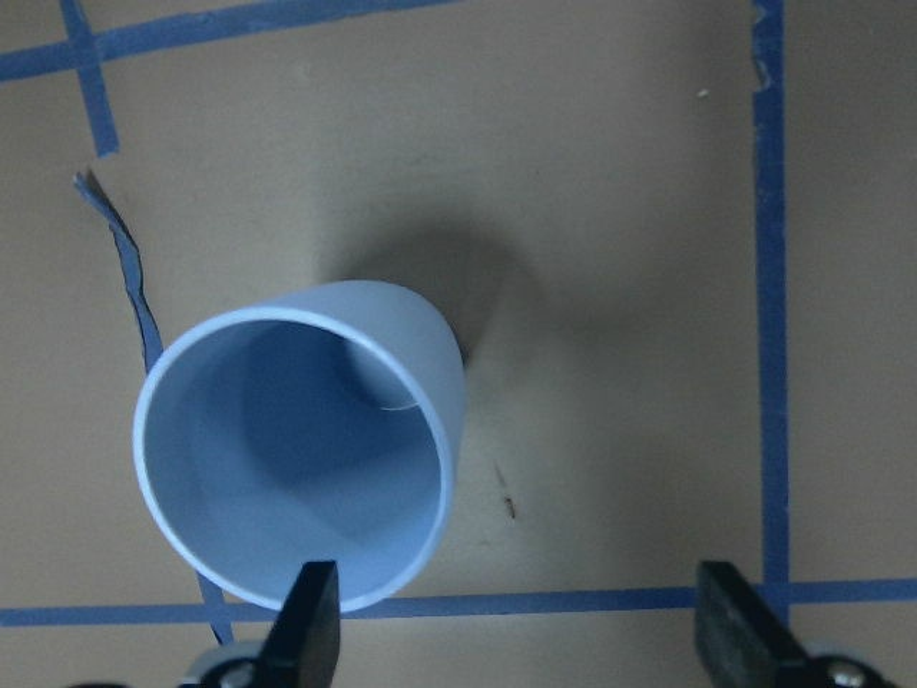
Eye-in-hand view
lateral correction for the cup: Left by 2.7in
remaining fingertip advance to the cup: 2.7in
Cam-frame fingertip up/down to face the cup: Up
